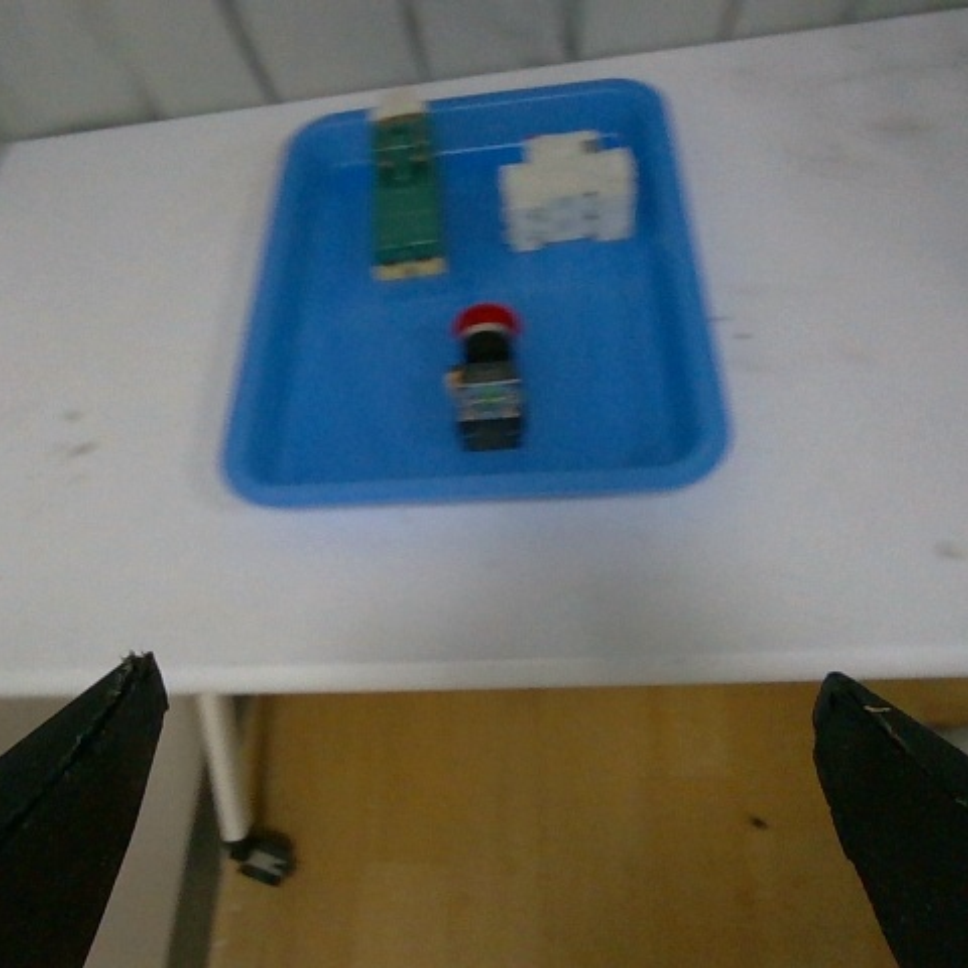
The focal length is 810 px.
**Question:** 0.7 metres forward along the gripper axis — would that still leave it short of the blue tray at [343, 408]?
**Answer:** No.

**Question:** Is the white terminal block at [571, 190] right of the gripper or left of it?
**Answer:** right

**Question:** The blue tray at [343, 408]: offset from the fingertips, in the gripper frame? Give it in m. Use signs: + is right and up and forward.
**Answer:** (-0.043, -0.122, 0.356)

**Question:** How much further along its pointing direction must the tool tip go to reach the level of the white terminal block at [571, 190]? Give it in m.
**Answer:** 0.426

